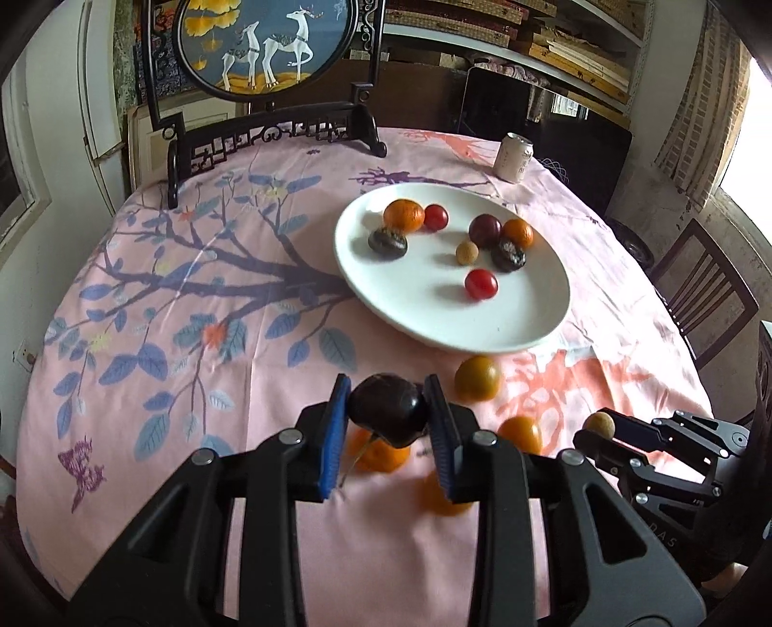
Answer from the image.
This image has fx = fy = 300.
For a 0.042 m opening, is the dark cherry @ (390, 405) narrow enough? yes
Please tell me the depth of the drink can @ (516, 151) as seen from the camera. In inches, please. 18.0 in
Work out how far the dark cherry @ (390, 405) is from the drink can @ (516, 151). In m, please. 0.535 m
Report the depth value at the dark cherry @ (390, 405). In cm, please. 10.4 cm
